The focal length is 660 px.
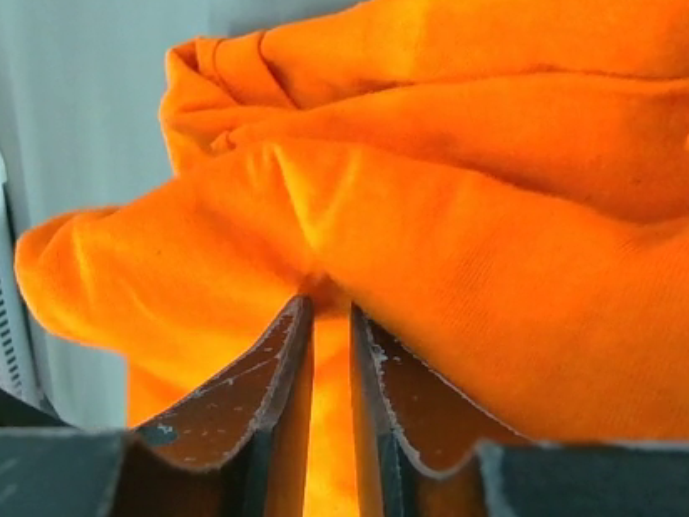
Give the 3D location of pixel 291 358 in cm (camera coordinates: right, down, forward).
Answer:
(-0.8, 1.6, 10.6)

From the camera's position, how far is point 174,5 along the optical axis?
8.49 inches

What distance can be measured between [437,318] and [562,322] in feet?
0.071

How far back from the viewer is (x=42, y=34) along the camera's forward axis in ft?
1.009

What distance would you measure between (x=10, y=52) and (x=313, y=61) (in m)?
0.265

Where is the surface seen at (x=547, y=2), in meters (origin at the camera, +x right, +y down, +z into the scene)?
(0.035, -0.045, 0.111)

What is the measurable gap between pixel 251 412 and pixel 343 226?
0.168 ft

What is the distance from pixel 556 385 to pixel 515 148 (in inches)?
1.71

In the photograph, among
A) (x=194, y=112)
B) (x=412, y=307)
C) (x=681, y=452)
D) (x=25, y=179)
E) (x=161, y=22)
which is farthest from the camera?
(x=25, y=179)

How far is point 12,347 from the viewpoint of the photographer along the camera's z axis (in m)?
0.507

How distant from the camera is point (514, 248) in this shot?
10.9cm

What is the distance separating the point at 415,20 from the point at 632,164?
51 mm

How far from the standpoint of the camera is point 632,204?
11.0 centimetres

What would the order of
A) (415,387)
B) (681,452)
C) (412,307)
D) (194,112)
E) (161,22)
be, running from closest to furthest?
1. (681,452)
2. (415,387)
3. (412,307)
4. (194,112)
5. (161,22)

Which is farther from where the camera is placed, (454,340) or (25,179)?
(25,179)

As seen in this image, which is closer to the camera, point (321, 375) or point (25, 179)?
point (321, 375)

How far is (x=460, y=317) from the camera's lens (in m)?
0.112

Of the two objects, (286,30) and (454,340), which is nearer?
(454,340)

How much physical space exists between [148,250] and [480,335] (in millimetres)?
85

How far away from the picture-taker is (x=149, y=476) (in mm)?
39

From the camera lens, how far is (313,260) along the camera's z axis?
0.454 ft

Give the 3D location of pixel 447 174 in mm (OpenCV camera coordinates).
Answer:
(19, -16, 121)

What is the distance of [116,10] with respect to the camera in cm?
24.7
